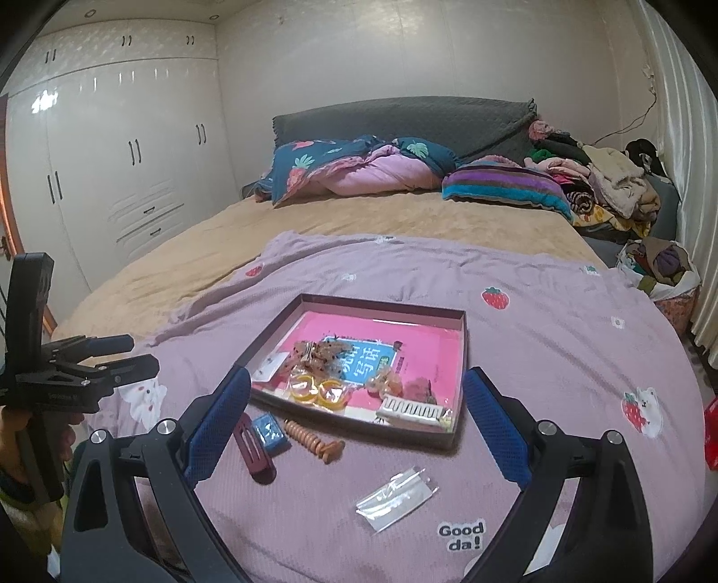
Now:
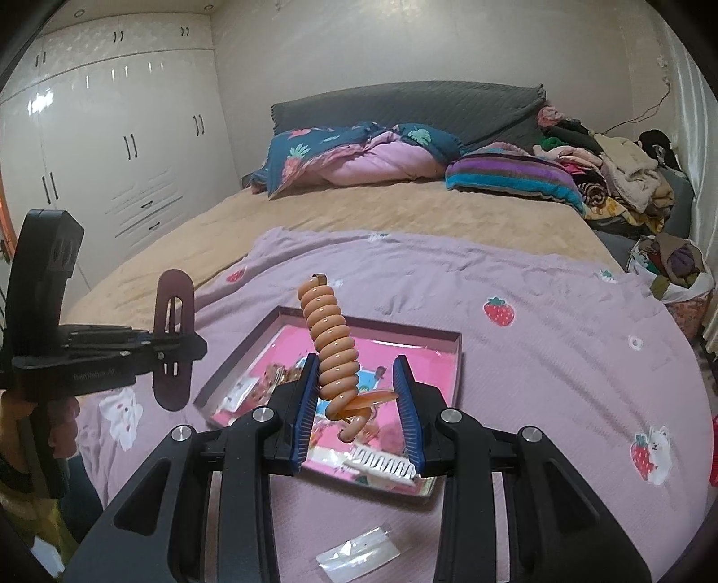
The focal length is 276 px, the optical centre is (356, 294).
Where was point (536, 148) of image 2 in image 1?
[527, 160]
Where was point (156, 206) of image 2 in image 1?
[158, 213]
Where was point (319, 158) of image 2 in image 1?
[323, 169]
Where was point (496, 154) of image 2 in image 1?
[489, 166]
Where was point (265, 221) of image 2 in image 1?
[272, 226]
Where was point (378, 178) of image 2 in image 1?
[379, 188]
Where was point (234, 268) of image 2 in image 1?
[250, 266]
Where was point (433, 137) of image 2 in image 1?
[430, 151]
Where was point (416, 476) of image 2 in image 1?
[441, 417]
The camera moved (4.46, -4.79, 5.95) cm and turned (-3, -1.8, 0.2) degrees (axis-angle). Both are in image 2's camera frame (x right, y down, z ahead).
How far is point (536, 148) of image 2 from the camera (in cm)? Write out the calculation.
In image 1: (527, 160)
Lens distortion: too large to triangulate
Estimated depth ≈ 138.0 cm
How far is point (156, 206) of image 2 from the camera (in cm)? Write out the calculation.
In image 1: (158, 213)
Lens distortion: too large to triangulate
Estimated depth ≈ 182.6 cm
